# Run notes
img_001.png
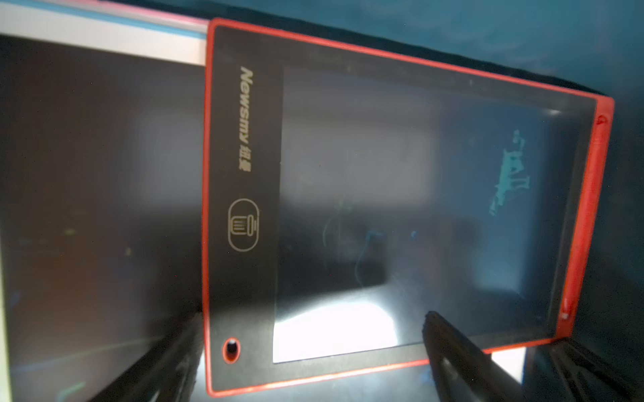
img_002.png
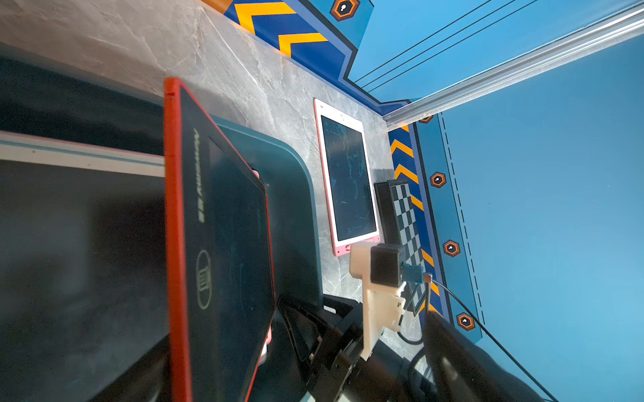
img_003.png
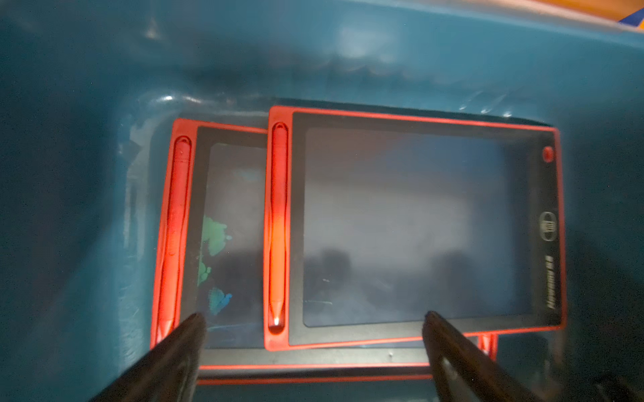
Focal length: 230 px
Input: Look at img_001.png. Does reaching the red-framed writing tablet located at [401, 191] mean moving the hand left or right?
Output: Right
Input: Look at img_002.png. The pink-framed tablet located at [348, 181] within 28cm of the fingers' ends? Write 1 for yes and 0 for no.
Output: 0
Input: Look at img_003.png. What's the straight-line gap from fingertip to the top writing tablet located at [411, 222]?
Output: 11.1cm
